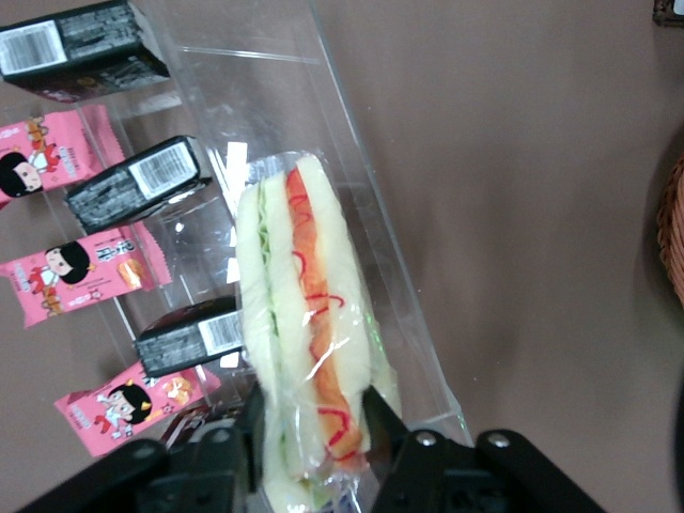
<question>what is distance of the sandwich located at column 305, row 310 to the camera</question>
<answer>143 mm.</answer>
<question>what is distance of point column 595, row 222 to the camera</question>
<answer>372 mm.</answer>
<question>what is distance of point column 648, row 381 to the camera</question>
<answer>397 mm.</answer>
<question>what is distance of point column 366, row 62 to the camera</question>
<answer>347 mm.</answer>
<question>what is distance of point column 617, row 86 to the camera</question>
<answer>355 mm.</answer>
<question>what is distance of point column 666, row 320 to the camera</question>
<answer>387 mm.</answer>
